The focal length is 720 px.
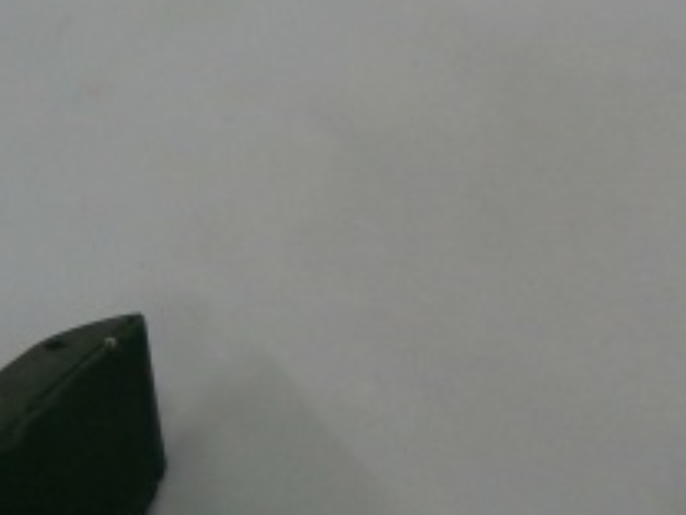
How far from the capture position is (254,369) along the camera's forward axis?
0.105m

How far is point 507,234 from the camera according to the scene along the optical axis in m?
0.110

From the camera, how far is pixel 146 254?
0.116 meters

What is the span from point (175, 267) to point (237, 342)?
0.055ft

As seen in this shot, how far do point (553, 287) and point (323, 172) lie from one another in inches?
1.65

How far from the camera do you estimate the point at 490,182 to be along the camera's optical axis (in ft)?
0.376

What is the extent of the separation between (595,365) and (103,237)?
0.078 m

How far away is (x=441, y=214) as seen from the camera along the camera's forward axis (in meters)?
0.113

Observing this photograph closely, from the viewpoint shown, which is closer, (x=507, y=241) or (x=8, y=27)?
(x=507, y=241)

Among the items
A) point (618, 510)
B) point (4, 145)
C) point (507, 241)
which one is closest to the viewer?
point (618, 510)

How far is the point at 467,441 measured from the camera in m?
0.095

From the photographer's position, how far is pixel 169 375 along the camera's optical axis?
0.348ft

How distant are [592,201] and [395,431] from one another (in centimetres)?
4.8

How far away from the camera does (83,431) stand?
0.241 feet

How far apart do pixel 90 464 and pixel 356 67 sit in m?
0.082

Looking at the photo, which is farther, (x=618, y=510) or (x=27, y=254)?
(x=27, y=254)

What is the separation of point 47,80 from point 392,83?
0.061 metres

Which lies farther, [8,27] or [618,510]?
[8,27]

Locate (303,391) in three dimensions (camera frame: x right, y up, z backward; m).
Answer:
(-0.005, -0.019, -0.102)

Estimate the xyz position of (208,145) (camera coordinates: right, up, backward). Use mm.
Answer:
(-22, 19, -125)

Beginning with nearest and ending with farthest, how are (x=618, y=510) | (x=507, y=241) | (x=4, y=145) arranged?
(x=618, y=510) → (x=507, y=241) → (x=4, y=145)

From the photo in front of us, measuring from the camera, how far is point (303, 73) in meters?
0.130

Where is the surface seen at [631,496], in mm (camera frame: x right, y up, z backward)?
(38, -32, -88)
